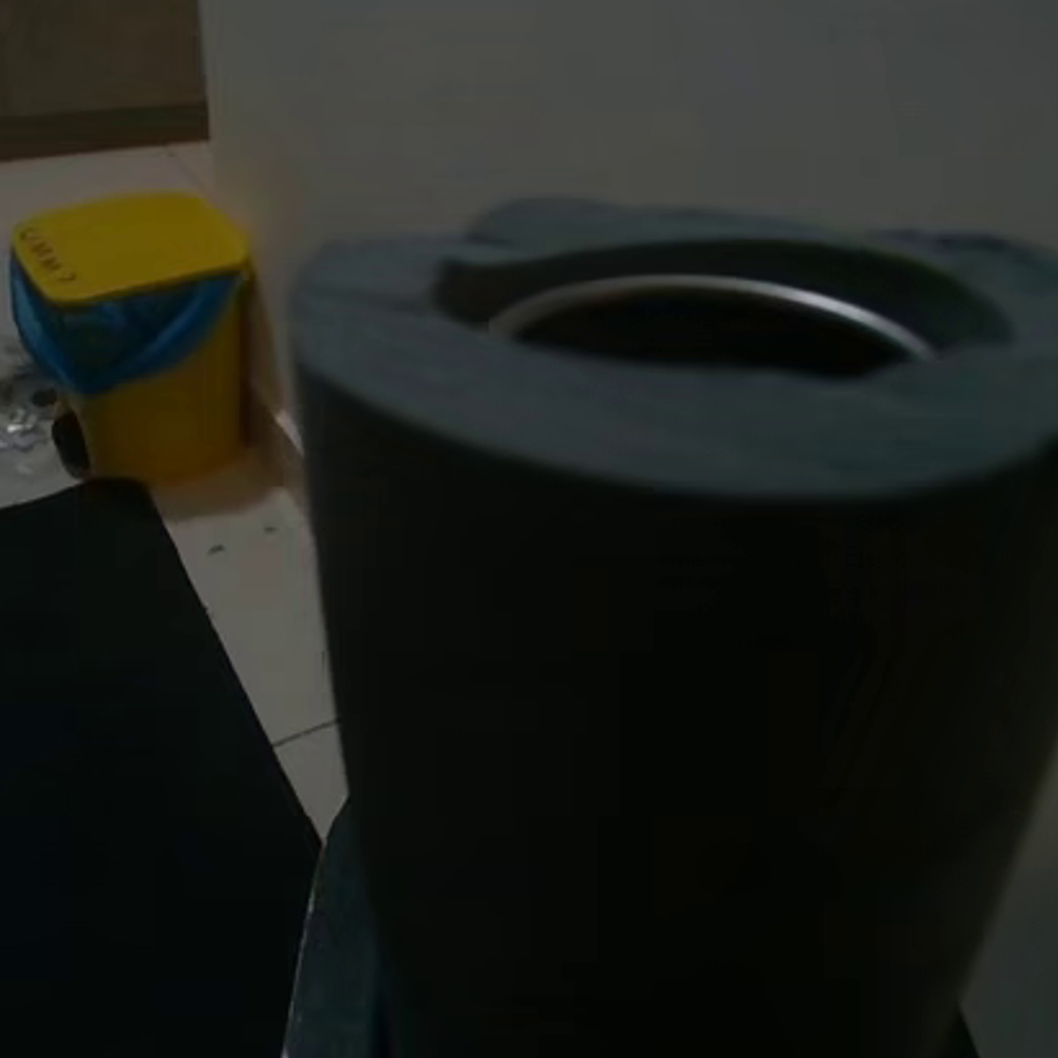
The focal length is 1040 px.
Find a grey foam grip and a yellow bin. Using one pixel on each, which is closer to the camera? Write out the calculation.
Grey foam grip: pixel (709, 626), depth ≈ 6.8 cm
Yellow bin: pixel (124, 289), depth ≈ 101.9 cm
Depths: 6.8 < 101.9
Closer to the camera: grey foam grip
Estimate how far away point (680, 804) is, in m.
0.072
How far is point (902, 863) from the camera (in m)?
0.082
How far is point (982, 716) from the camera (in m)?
0.087
